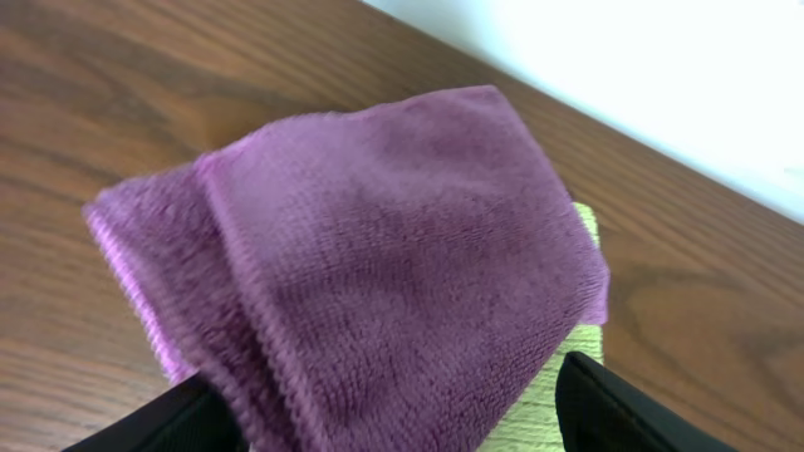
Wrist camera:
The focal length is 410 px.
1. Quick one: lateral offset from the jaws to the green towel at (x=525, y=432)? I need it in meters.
0.05 m to the right or so.
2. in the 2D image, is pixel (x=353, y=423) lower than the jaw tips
Yes.
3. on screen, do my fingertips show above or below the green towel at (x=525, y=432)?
The fingertips appear above the green towel at (x=525, y=432) in the photo.
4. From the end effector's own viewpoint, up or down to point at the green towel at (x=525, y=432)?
Go down.
